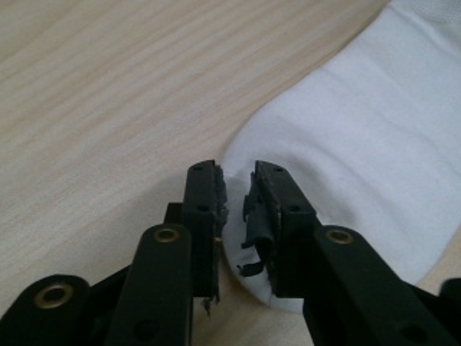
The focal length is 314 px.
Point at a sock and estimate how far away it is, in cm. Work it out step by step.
Position in the image: (392, 136)
Endpoints: (313, 73), (448, 239)
Apparent size = sqrt((448 - 313)^2 + (239 - 73)^2) = 214 px
Real size: about 8.5 cm
Distance = focal length * real size / apparent size = 314 * 8.5 / 214 = 12.5 cm
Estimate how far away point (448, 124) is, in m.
0.135
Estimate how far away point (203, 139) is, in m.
0.122
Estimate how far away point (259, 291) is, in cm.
10.1
